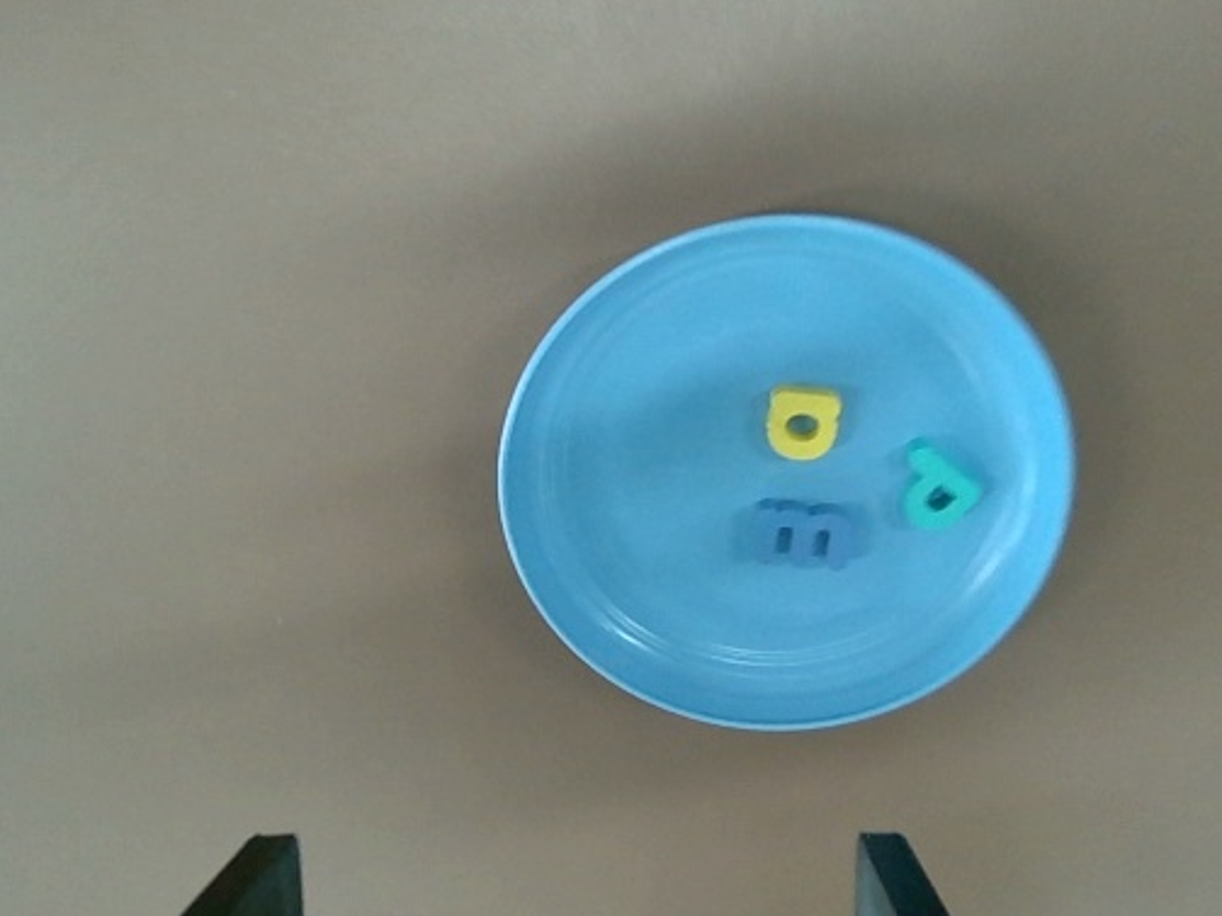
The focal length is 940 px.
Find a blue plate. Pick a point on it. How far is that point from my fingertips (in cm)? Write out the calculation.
Where the fingertips would meet: pixel (582, 854), depth ≈ 16.4 cm
Blue plate: pixel (776, 562), depth ≈ 35.7 cm
Forward = object depth - fingertip depth = 35.7 - 16.4 = 19.3 cm
Right of the fingertips ≈ 6.1 cm
Down from the fingertips ≈ -3.8 cm
Distance = √(forward² + right² + down²) = √(19.3² + 6.1² + (-3.8)²) = 20.6 cm
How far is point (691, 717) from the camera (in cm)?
36.9
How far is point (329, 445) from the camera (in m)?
0.355
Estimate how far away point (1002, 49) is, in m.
0.282
